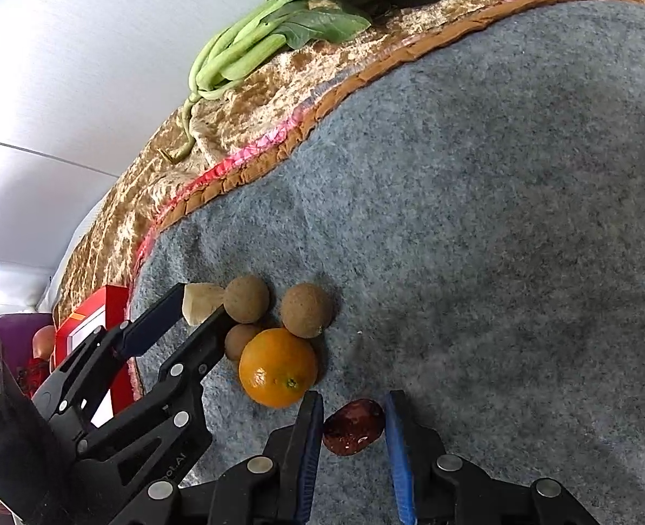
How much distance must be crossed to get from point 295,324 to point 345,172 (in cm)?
6.2

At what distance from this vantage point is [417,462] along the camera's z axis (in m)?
0.07

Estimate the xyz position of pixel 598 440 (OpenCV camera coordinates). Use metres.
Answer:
(0.084, 0.051, 0.064)

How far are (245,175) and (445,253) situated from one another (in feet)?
0.39

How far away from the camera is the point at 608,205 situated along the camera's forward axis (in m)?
0.07

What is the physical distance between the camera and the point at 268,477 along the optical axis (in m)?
0.07

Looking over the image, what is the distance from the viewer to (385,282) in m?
0.12

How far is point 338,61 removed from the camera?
16.9cm

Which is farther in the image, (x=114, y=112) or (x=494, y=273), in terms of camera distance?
(x=114, y=112)

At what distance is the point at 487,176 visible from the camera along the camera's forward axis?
9.8 cm

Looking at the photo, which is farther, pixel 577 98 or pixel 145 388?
pixel 145 388

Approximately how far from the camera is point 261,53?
19.3cm

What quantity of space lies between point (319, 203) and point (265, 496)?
0.349ft

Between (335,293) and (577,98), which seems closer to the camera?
(577,98)

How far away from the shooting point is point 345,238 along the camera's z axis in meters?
0.13

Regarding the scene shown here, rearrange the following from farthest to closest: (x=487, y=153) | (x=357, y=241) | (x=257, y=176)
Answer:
1. (x=257, y=176)
2. (x=357, y=241)
3. (x=487, y=153)

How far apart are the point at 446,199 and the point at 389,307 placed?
0.141ft

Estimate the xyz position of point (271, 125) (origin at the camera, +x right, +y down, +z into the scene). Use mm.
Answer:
(-32, -83, 187)

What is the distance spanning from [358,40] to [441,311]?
0.16 m

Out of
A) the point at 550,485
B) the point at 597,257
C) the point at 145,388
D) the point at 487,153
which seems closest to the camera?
the point at 550,485

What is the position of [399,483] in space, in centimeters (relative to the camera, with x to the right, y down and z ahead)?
(1.9, 5.7, 7.1)

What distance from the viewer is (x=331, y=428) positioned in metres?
0.11
